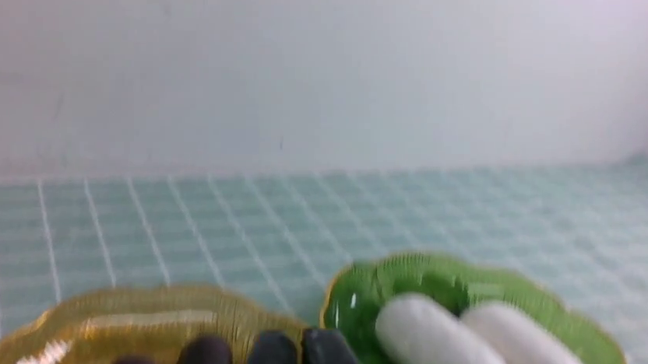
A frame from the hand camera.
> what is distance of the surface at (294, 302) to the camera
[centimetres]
63.3 centimetres
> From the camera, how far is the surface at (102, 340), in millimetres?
503 millimetres
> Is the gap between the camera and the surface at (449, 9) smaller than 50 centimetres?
No
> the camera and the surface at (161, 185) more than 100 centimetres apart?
No
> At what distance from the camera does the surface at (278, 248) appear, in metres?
0.712 metres
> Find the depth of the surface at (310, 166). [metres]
0.919 metres
